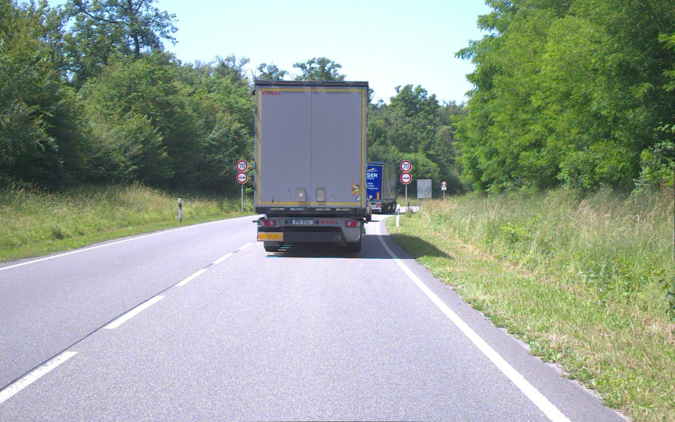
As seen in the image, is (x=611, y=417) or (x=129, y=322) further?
(x=129, y=322)

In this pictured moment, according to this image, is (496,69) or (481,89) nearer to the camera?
(496,69)

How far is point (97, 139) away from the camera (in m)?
59.9

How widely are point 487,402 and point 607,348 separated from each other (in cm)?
279

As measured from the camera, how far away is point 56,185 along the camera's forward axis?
4863 centimetres

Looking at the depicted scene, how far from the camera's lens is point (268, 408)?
8.49 metres

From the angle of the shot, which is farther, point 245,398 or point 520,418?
point 245,398

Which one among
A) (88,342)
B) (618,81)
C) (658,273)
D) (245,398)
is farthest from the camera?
(618,81)

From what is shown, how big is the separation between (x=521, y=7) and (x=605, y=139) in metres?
21.7

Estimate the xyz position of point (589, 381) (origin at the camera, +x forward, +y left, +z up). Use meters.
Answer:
(9.57, -2.02, -1.38)

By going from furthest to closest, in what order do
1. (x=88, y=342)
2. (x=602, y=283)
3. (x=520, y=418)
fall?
(x=602, y=283), (x=88, y=342), (x=520, y=418)

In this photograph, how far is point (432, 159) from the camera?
77.3 meters

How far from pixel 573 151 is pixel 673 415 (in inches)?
1184

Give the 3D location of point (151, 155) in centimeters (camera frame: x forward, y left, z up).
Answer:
(7306, 1114, 308)

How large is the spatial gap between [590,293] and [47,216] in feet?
88.9

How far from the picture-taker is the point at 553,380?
32.2ft

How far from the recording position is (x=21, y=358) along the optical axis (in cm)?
1065

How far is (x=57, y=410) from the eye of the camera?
8276mm

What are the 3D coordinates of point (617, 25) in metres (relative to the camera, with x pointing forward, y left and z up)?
(30.50, -7.15, 4.56)

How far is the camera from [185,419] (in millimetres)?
7923

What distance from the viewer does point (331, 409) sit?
27.8 feet

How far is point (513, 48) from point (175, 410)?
41739 millimetres

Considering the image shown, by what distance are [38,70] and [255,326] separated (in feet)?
125
